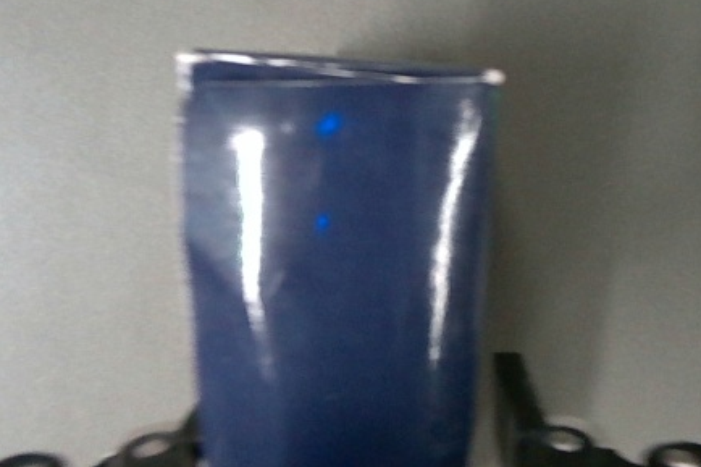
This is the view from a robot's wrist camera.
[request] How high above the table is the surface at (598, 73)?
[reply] 0.0 inches
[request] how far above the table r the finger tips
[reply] 1.9 inches
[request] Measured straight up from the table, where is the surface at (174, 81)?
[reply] 0.0 inches
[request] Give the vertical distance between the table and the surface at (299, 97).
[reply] 3.8 inches
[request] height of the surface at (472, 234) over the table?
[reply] 3.4 inches
